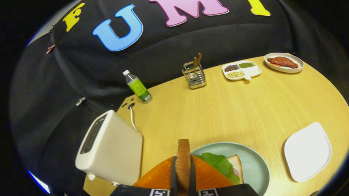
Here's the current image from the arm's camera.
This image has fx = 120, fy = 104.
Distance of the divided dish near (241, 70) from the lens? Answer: 44.9 centimetres.
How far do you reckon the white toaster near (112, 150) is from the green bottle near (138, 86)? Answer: 41.0 centimetres.
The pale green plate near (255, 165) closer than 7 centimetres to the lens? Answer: No.
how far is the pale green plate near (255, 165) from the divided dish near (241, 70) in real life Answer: 43.2 centimetres.
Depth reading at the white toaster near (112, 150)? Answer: 21.8 centimetres.
